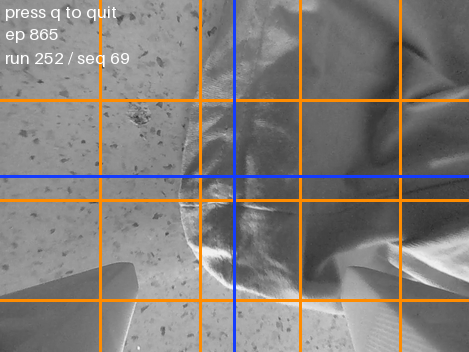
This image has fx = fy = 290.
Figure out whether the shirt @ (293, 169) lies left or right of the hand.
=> Right
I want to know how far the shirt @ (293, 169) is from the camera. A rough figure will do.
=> Around 10 centimetres
